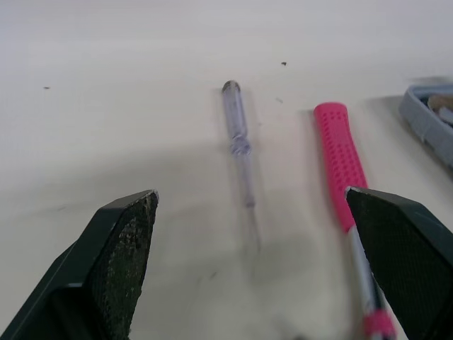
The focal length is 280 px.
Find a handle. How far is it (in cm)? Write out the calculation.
Pixel: (343, 168)
Opposite edges: (326, 170), (360, 161)
Size in pixels = √((360 - 326)² + (170 - 161)²) = 35 px
Actual size ≈ 2.0 cm
Distance = focal length · actual size / size in pixels = 280 · 2.0 / 35 = 16.0 cm
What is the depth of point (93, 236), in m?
0.065
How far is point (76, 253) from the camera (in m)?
0.061
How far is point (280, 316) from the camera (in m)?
0.120
